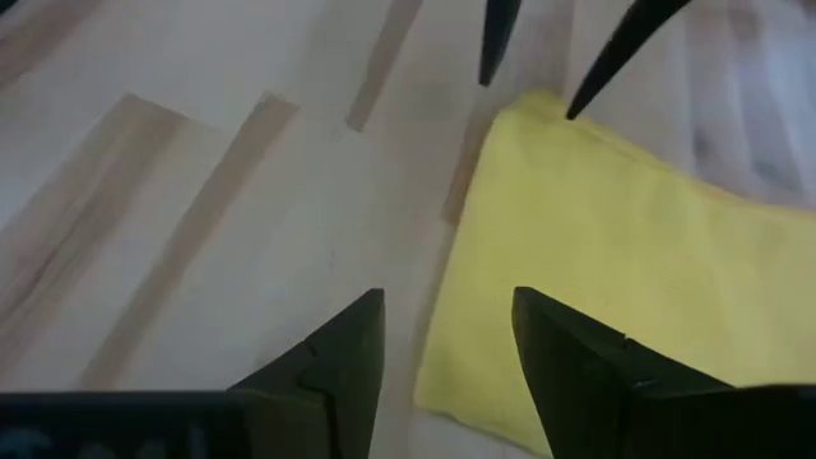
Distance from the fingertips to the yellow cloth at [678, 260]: 6.0 inches.
